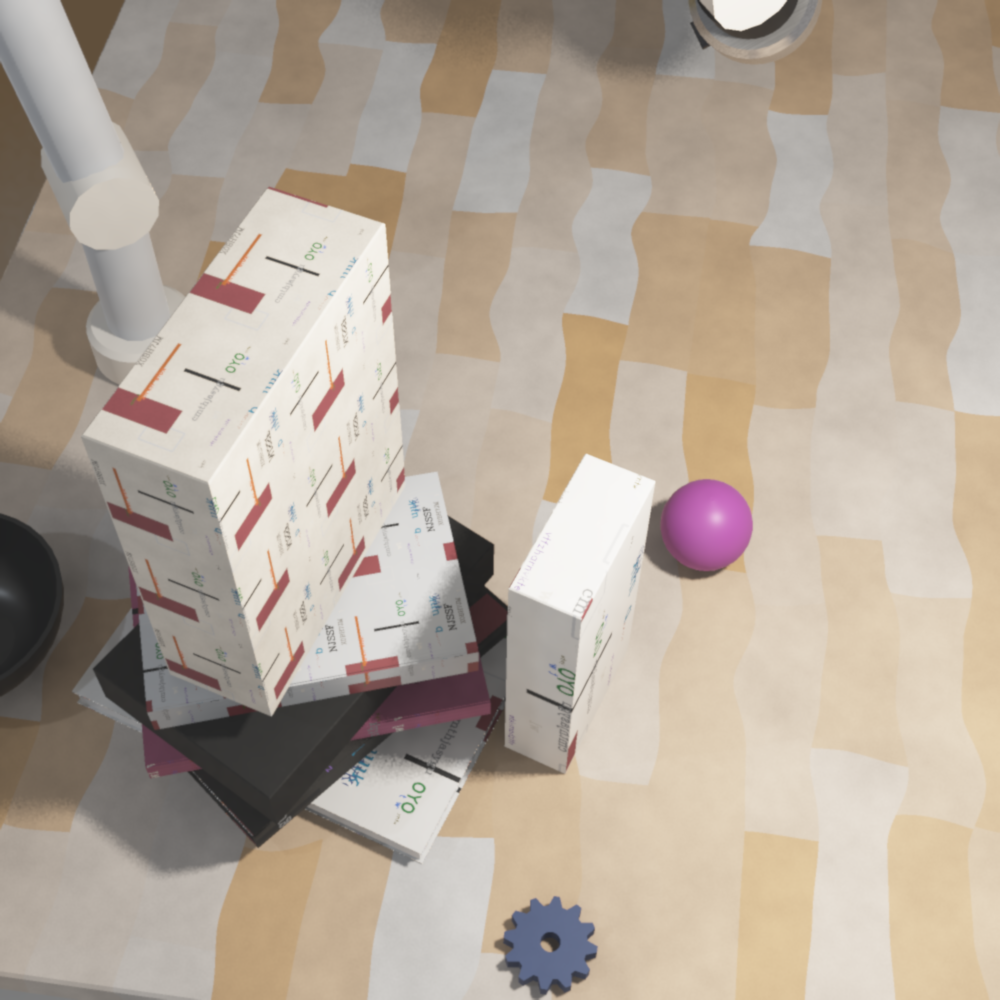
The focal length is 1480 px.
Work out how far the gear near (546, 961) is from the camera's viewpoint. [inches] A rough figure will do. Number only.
31
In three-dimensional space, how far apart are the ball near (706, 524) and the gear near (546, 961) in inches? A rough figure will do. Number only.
11
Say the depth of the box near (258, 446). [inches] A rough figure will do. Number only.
24
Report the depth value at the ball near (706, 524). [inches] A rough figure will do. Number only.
35
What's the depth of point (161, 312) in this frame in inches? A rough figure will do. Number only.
39
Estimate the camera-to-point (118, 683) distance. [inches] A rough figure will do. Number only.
31
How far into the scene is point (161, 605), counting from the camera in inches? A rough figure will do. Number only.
28
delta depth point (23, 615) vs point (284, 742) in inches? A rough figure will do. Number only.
5
